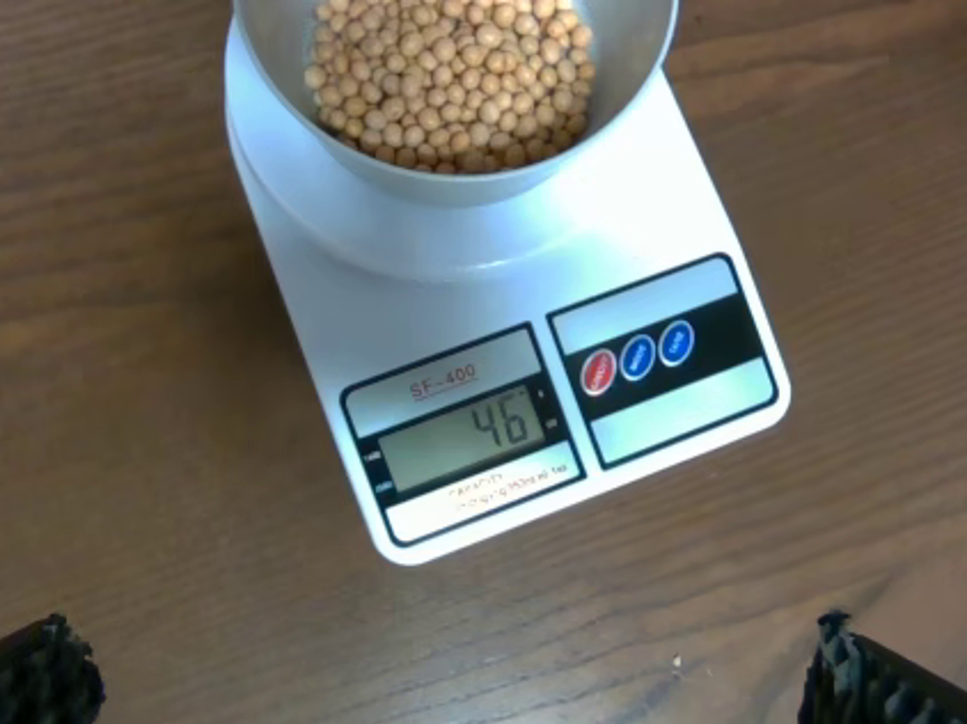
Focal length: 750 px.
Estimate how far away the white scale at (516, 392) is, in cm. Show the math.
Physical size ≈ 15.2 cm
Edge pixels: (289, 310), (700, 160)
Size in pixels = √((700 − 289)² + (310 − 160)²) = 438 px
Distance from the camera = focal length × physical size / size in pixels = 750 × 15.2 / 438 = 26.0 cm
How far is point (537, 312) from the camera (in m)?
0.253
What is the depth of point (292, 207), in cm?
23.0
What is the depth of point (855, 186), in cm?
29.2
